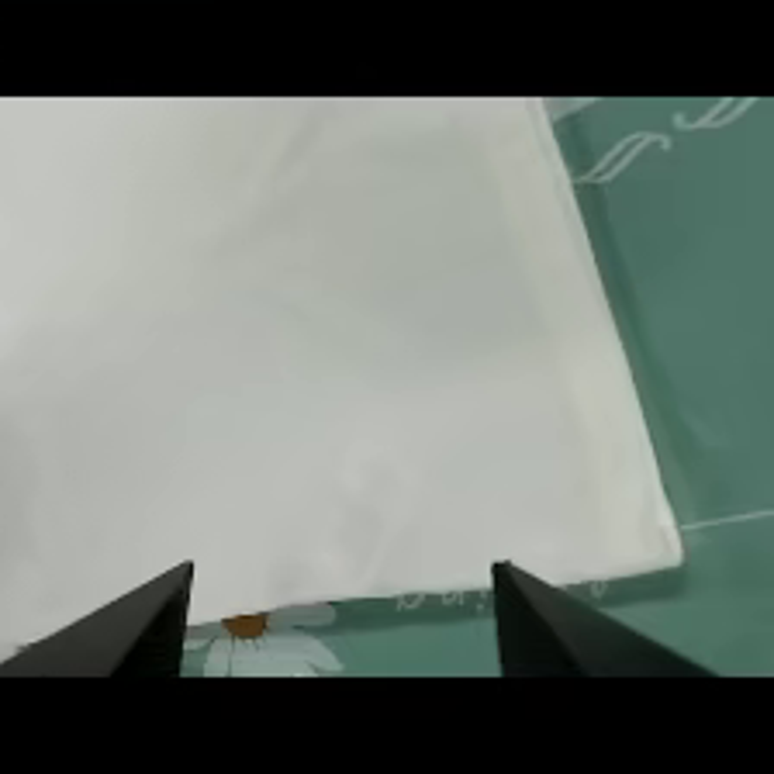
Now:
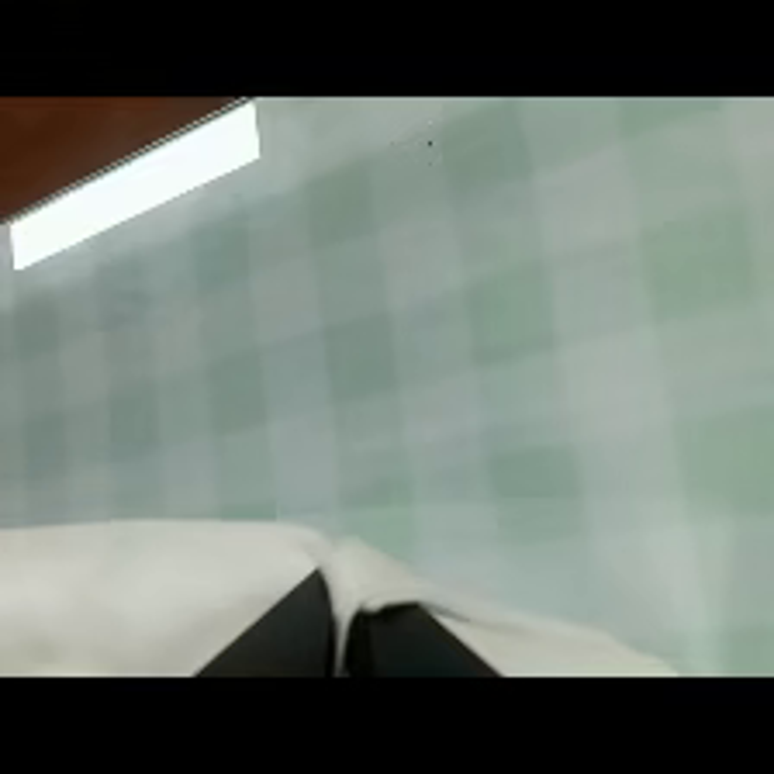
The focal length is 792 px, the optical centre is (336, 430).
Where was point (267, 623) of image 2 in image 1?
on the gripper
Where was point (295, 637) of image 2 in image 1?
on the gripper
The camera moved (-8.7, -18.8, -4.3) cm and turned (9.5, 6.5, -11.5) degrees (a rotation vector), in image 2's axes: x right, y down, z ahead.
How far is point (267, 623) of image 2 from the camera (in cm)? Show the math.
Same point in image 1: it moves with the camera, so can't triangulate
Depth ≈ 15.3 cm
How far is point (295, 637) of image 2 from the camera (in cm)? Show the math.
Same point in image 1: it moves with the camera, so can't triangulate
Depth ≈ 14.7 cm
